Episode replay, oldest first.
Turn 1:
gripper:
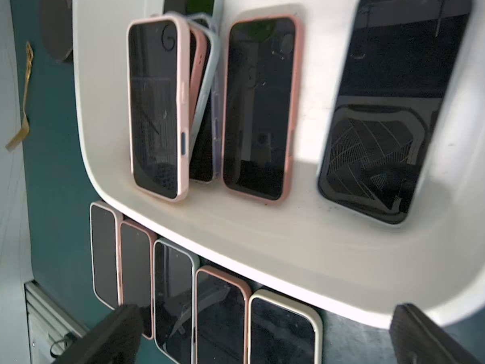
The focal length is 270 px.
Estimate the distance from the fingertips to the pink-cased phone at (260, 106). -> 7.2 in.
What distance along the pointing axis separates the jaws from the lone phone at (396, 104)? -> 5.1 in.
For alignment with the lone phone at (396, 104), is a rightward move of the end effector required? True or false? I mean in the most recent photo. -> True.
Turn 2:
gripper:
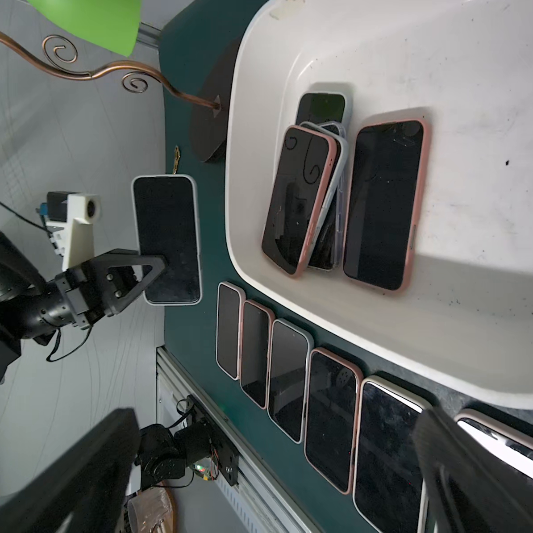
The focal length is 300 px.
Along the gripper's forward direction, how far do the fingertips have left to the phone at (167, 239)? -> 10.2 in.
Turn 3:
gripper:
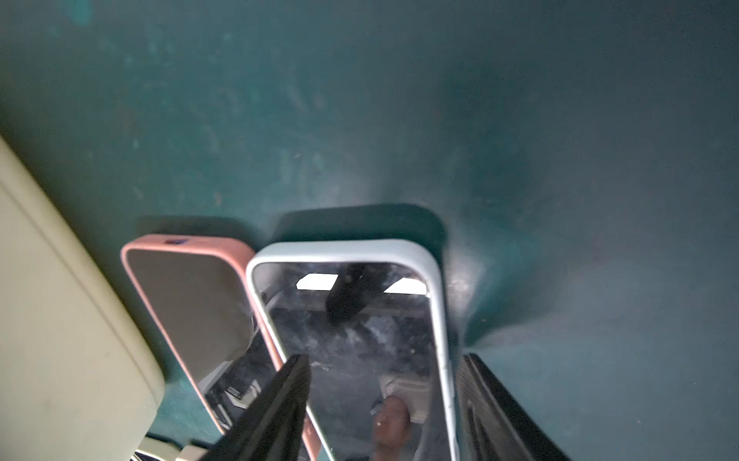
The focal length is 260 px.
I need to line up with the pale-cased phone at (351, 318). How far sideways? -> 0.4 in left.
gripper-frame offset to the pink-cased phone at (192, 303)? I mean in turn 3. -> 3.6 in left, 0.0 in up, 1.3 in forward.
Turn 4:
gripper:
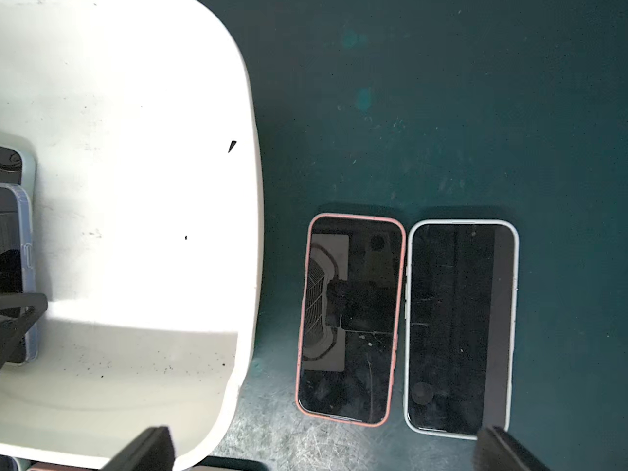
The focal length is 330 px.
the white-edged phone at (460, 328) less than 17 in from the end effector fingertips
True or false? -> True.
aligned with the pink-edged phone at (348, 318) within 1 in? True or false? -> False.
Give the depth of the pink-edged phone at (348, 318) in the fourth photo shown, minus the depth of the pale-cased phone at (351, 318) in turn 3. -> 6.3 in.
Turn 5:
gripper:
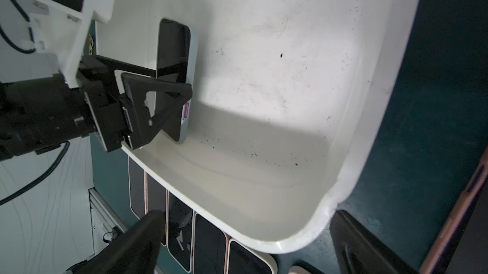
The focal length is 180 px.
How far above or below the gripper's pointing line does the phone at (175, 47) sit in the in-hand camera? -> 2.5 in up.
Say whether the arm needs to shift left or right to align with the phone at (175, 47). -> Left.
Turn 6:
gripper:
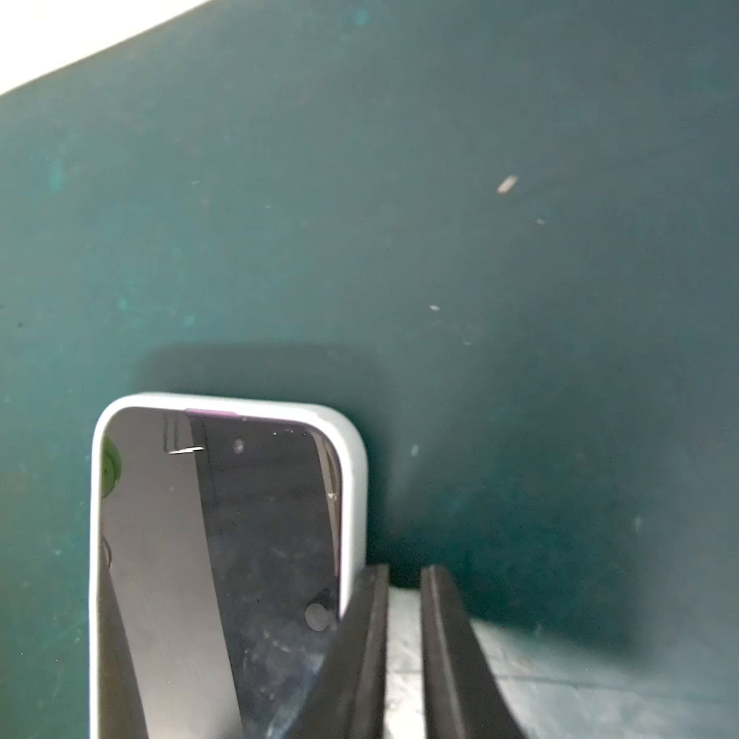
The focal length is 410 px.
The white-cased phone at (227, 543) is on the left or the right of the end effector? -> Left.
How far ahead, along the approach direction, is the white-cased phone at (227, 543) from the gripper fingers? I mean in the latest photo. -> 0.5 in.
